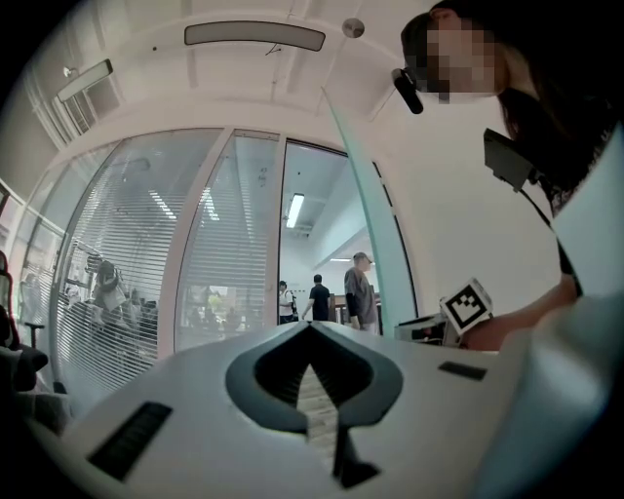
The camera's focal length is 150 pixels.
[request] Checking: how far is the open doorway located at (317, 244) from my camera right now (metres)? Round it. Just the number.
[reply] 4.23
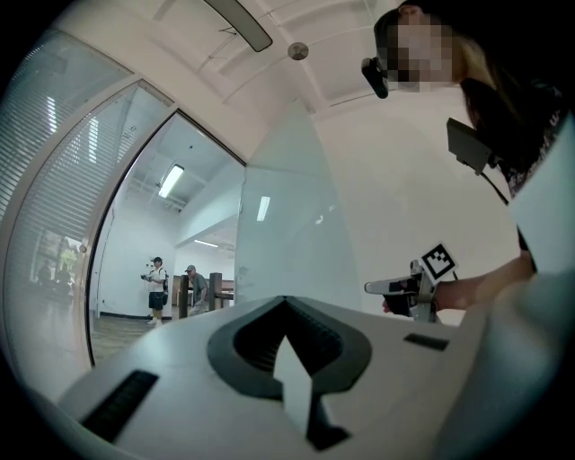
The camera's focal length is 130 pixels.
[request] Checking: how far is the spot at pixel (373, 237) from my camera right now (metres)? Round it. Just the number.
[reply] 0.84
